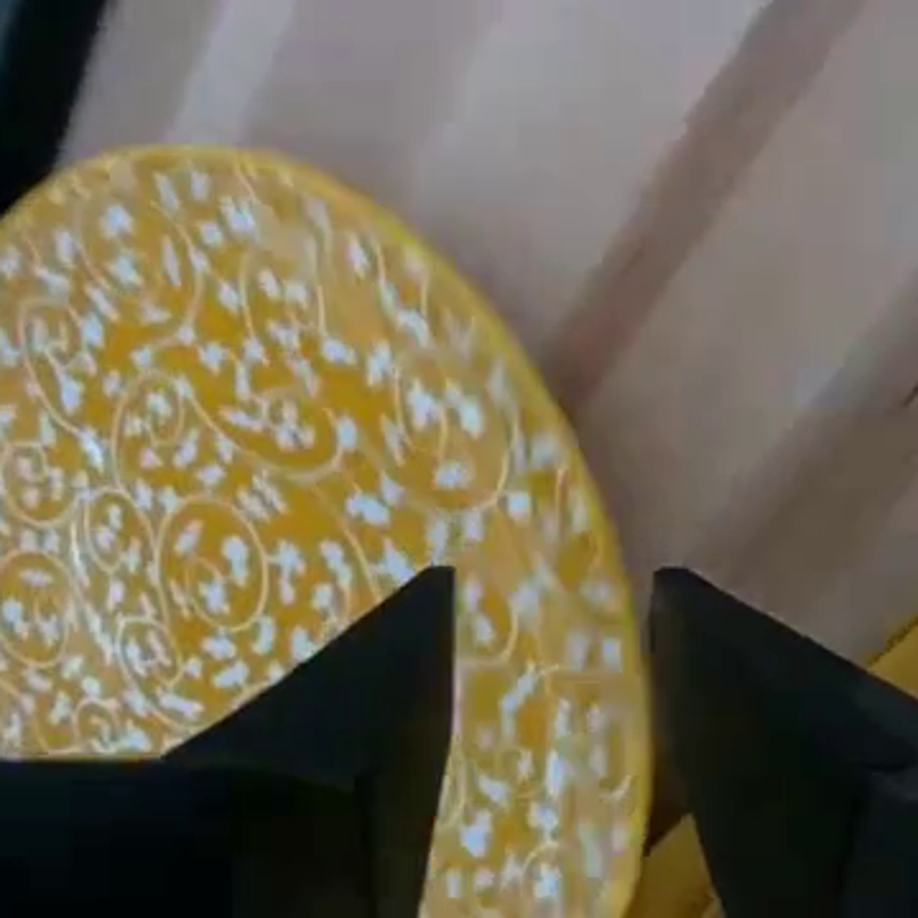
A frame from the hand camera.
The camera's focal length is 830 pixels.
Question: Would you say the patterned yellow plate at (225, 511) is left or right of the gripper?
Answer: I'd say left.

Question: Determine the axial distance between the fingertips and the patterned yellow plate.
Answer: About 8.0 cm along the axis.

